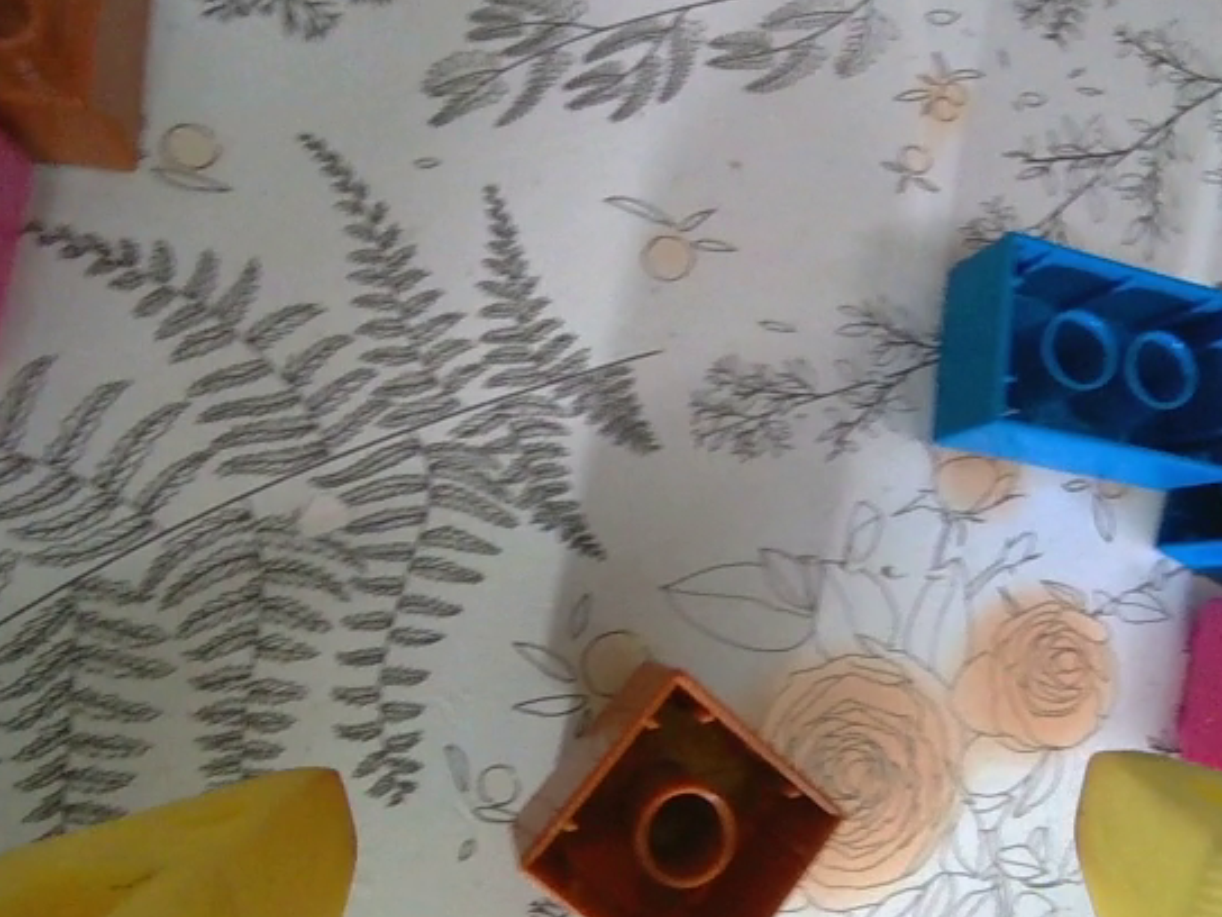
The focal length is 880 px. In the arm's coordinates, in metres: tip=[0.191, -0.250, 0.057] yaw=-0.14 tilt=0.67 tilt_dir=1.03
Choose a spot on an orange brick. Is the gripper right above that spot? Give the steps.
Orange brick: pixel (681, 834)
Spot straight below the gripper: (652, 764)
Offset right in the picture: about 0.005 m
Offset up in the picture: about -0.010 m
Picture right, in the arm's axes = (cos(yaw), sin(yaw)) = (cos(-0.14), sin(-0.14)) = (0.990, -0.140)
Picture up, in the arm's axes = (-sin(yaw), cos(yaw)) = (0.140, 0.990)
Move = offset right * picture right + offset up * picture up = 0.005 * (0.990, -0.140) + (-0.010) * (0.140, 0.990) = (0.004, -0.011) m
New position = tip + move = (0.191, -0.250) + (0.004, -0.011) = (0.195, -0.261) m
Length of the move = sqrt(0.004^2 + (-0.011)^2) = 0.012 m
Lined up (within 0.02 m)? 0.012 < 0.02, so yes
